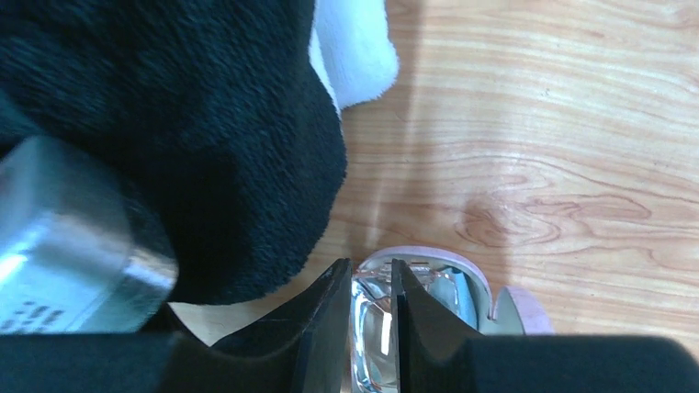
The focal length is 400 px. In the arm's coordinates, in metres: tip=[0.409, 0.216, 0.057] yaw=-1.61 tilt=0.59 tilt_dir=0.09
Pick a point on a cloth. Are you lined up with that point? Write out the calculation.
Cloth: at (174, 84)
Going straight down, the gripper lands at: (379, 241)
Gap right in the image ≈ -0.028 m
Gap up in the image ≈ 0.064 m
Image right, in the arm's axes = (cos(yaw), sin(yaw)) = (cos(-1.61), sin(-1.61)) = (-0.039, -0.999)
Image up, in the arm's axes = (-sin(yaw), cos(yaw)) = (0.999, -0.039)
Move = gap right * image right + gap up * image up = -0.028 * (-0.039, -0.999) + 0.064 * (0.999, -0.039) = (0.065, 0.025) m
Goal = tip + move = (0.409, 0.216) + (0.065, 0.025) = (0.474, 0.241) m
Distance to move = sqrt(0.065^2 + 0.025^2) = 0.070 m
Lined up (within 0.02 m)? 0.070 >= 0.02, so no
